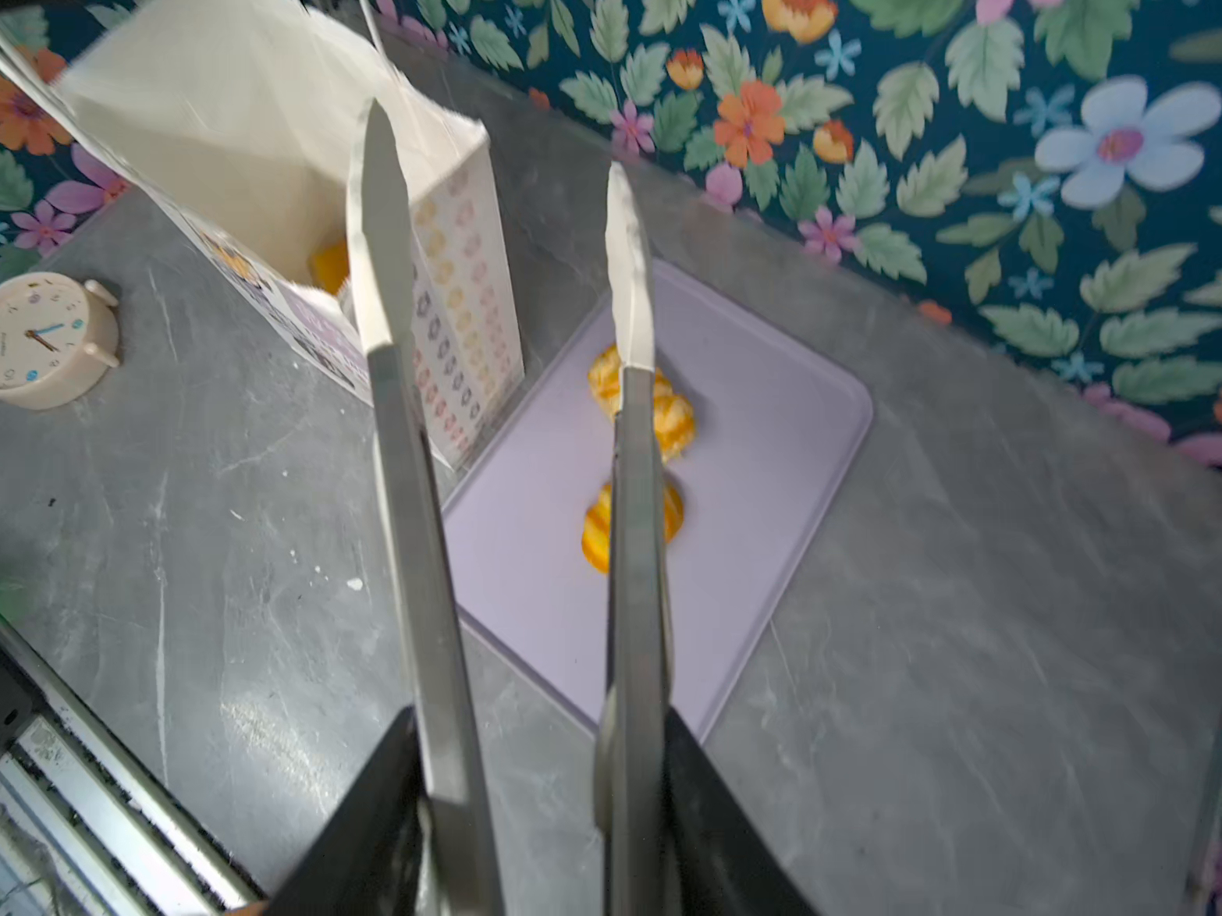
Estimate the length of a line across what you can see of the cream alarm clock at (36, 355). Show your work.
True size ≈ 13.2 cm
Edges: (34, 273), (38, 409)
Size in pixels = √((38 − 34)² + (409 − 273)²) = 136 px
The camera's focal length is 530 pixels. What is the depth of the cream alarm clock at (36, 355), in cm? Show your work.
Distance from the camera = focal length × true size / size in pixels = 530 × 13.2 / 136 = 51.4 cm
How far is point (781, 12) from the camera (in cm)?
43.9
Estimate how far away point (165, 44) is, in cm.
30.6
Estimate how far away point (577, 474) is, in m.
0.477
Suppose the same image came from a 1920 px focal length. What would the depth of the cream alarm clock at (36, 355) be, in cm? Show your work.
Distance from the camera = focal length × true size / size in pixels = 1920 × 13.2 / 136 = 186.4 cm
